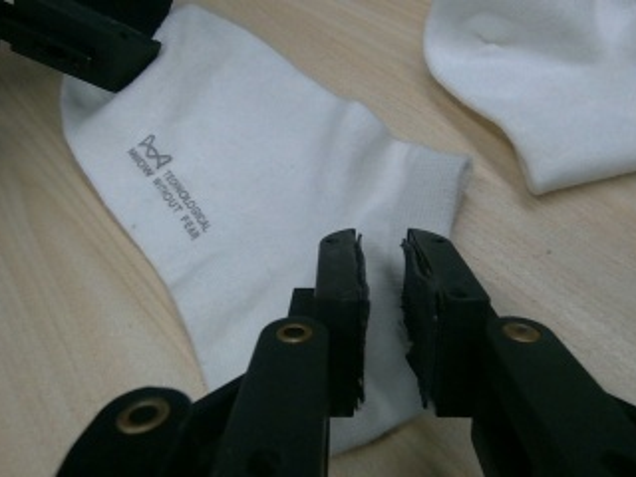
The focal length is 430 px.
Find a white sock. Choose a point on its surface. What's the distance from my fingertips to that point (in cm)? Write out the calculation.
Where the fingertips would meet: pixel (377, 263), depth ≈ 11.2 cm
White sock: pixel (239, 163), depth ≈ 14.1 cm
Forward = object depth − fingertip depth = 14.1 − 11.2 = 2.9 cm
Right of the fingertips ≈ -4.3 cm
Down from the fingertips ≈ -3.1 cm
Distance = √(forward² + right² + down²) = √(2.9² + (-4.3)² + (-3.1)²) = 6.0 cm
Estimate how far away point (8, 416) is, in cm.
11.6
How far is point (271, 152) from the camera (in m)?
0.142
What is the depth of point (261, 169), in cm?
13.9
